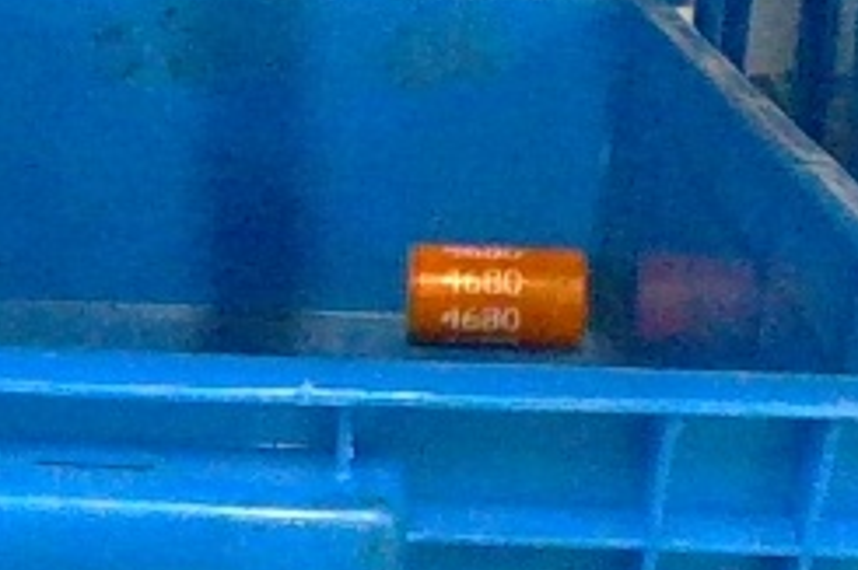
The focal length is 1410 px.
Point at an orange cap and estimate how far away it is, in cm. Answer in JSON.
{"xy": [478, 295], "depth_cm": 60.8}
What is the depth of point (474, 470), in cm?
23.2
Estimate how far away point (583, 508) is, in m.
0.236
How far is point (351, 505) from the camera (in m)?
0.224
